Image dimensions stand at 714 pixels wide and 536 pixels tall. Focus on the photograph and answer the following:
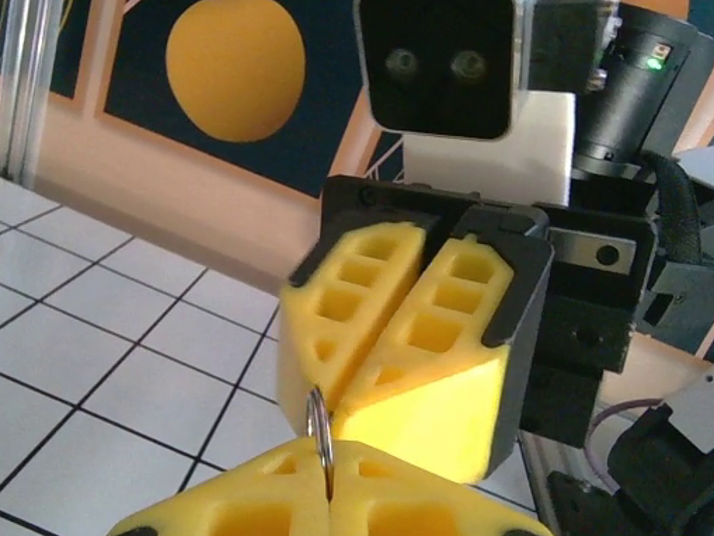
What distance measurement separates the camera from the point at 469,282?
0.133m

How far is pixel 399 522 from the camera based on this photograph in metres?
0.073

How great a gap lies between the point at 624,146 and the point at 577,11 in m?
0.106

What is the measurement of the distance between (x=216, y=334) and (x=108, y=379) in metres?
0.135

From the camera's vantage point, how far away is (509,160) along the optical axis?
0.548ft

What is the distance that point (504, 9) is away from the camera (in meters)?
0.131

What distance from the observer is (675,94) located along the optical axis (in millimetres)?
223

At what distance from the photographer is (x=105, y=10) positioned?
0.659 metres

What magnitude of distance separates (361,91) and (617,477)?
0.484 meters

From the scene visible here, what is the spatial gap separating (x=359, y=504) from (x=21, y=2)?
30.46 inches

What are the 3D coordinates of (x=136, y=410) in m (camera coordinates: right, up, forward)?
(-0.175, -0.113, 0.427)

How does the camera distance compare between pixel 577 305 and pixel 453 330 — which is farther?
pixel 577 305

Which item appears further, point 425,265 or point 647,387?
point 647,387

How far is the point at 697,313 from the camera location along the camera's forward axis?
257 millimetres

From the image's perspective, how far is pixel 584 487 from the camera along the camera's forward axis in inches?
22.28

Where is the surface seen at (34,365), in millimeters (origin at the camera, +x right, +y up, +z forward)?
(-257, -78, 422)

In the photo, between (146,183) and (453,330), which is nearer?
(453,330)
